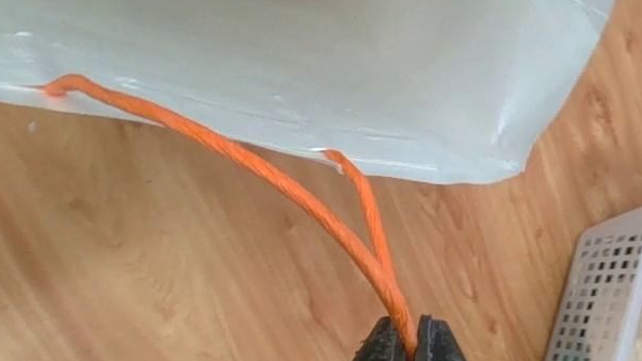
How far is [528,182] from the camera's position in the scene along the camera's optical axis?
0.52 meters

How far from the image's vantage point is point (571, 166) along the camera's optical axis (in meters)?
0.54

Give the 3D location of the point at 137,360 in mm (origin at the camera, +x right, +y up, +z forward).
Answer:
(-101, -100, 388)

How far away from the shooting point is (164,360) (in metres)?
0.40

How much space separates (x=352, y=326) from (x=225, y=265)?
9.5 centimetres

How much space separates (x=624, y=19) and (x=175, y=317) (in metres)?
0.44

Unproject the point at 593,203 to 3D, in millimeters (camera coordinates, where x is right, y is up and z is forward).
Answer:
(228, -19, 552)

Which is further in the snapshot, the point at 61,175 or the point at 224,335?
the point at 224,335

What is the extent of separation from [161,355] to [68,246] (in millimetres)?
78

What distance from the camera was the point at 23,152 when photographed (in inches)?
14.62

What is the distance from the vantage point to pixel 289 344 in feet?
1.40

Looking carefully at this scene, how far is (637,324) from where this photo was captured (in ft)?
1.38

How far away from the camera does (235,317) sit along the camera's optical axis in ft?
1.36

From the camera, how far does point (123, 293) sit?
388 mm

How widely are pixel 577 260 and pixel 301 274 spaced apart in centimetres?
23.5

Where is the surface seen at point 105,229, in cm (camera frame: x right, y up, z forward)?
(-11.4, -2.7, 38.5)

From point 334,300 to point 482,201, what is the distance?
13.9 cm

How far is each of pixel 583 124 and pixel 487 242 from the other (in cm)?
14.0

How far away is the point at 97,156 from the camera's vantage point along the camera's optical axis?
0.39 metres
